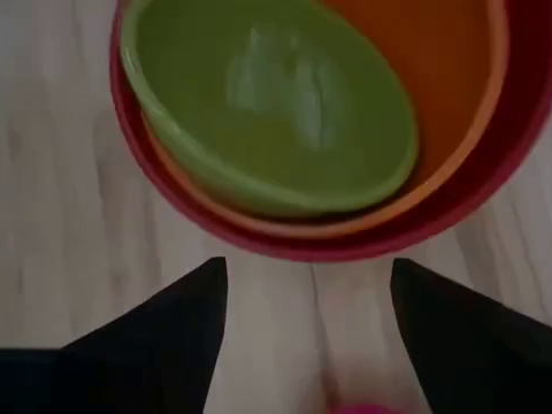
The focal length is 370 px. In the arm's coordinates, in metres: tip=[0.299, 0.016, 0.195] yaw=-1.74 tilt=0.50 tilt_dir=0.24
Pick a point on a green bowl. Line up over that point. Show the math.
Green bowl: at (208, 74)
Going straight down, the gripper lands at: (338, 254)
Offset right in the image ≈ -0.076 m
Offset up in the image ≈ 0.116 m
Image right, in the arm's axes = (cos(yaw), sin(yaw)) = (cos(-1.74), sin(-1.74)) = (-0.168, -0.986)
Image up, in the arm's axes = (-sin(yaw), cos(yaw)) = (0.986, -0.168)
Move = offset right * image right + offset up * image up = -0.076 * (-0.168, -0.986) + 0.116 * (0.986, -0.168) = (0.127, 0.055) m
Goal = tip + move = (0.299, 0.016) + (0.127, 0.055) = (0.426, 0.071) m
Distance to move = sqrt(0.127^2 + 0.055^2) = 0.138 m
Already lined up (within 0.02 m)? 0.138 >= 0.02, so no
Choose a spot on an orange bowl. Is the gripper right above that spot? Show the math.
Orange bowl: at (441, 39)
Going straight down, the gripper lands at: (338, 254)
Offset right in the image ≈ 0.069 m
Offset up in the image ≈ 0.138 m
Image right, in the arm's axes = (cos(yaw), sin(yaw)) = (cos(-1.74), sin(-1.74)) = (-0.168, -0.986)
Image up, in the arm's axes = (-sin(yaw), cos(yaw)) = (0.986, -0.168)
Move = offset right * image right + offset up * image up = 0.069 * (-0.168, -0.986) + 0.138 * (0.986, -0.168) = (0.124, -0.091) m
Goal = tip + move = (0.299, 0.016) + (0.124, -0.091) = (0.423, -0.075) m
Distance to move = sqrt(0.124^2 + (-0.091)^2) = 0.154 m
Lined up (within 0.02 m)? 0.154 >= 0.02, so no
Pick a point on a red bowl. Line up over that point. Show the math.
Red bowl: at (538, 23)
Going straight down, the gripper lands at: (338, 254)
Offset right in the image ≈ 0.115 m
Offset up in the image ≈ 0.130 m
Image right, in the arm's axes = (cos(yaw), sin(yaw)) = (cos(-1.74), sin(-1.74)) = (-0.168, -0.986)
Image up, in the arm's axes = (-sin(yaw), cos(yaw)) = (0.986, -0.168)
Move = offset right * image right + offset up * image up = 0.115 * (-0.168, -0.986) + 0.130 * (0.986, -0.168) = (0.109, -0.135) m
Goal = tip + move = (0.299, 0.016) + (0.109, -0.135) = (0.408, -0.119) m
Distance to move = sqrt(0.109^2 + (-0.135)^2) = 0.174 m
Already lined up (within 0.02 m)? 0.174 >= 0.02, so no
